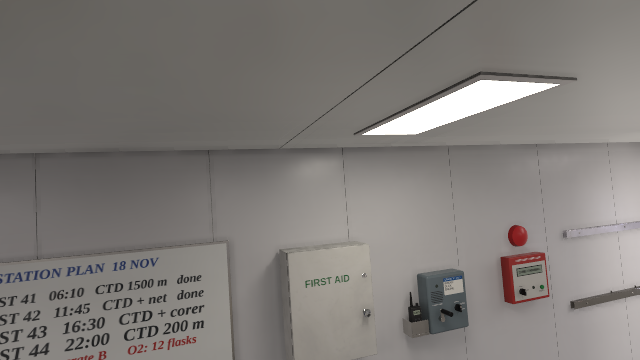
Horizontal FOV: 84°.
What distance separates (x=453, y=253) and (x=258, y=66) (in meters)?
1.552

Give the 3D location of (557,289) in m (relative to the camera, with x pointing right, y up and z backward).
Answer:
(1.356, -0.625, -2.039)

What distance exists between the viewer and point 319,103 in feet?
2.934

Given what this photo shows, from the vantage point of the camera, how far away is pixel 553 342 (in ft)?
6.558

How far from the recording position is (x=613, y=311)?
2.169 metres

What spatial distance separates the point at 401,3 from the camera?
1.489 ft

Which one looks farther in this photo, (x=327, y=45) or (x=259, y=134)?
(x=259, y=134)

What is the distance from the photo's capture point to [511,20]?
20.51 inches

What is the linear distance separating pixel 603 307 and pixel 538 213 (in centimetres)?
74.2

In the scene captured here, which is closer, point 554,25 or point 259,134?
point 554,25

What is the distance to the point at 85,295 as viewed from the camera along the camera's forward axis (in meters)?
1.296

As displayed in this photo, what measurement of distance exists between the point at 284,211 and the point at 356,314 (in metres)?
0.526

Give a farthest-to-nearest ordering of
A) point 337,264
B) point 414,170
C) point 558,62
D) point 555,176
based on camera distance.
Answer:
1. point 555,176
2. point 414,170
3. point 337,264
4. point 558,62

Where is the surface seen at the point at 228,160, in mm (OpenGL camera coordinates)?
(-386, 82, -1507)

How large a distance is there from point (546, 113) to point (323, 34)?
1.032 m

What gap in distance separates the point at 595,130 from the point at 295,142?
143.5 cm

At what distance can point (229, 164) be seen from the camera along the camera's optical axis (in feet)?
4.943

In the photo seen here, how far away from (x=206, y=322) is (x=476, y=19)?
138.3 cm

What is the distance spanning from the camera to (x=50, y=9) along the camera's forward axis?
414 millimetres

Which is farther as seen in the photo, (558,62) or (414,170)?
(414,170)

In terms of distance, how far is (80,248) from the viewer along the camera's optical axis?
1.312 meters

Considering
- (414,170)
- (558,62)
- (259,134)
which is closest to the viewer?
(558,62)

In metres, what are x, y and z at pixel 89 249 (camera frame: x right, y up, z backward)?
(-0.853, -0.257, -1.321)
